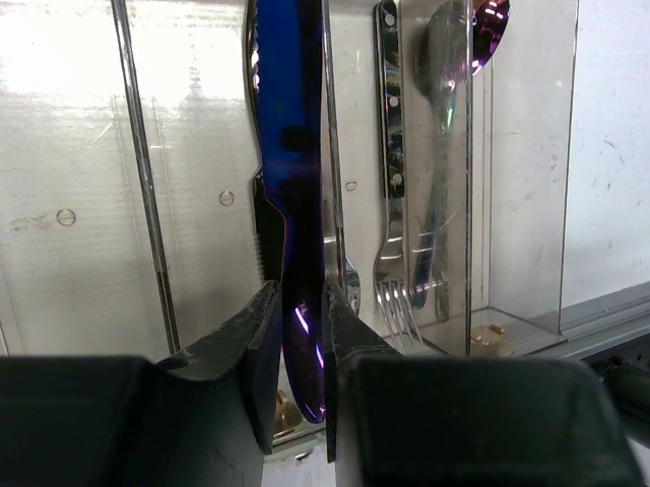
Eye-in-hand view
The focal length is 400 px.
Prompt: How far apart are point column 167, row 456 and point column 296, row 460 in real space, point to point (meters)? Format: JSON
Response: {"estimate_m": 0.257}

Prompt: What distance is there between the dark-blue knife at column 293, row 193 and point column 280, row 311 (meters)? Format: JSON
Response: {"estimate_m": 0.038}

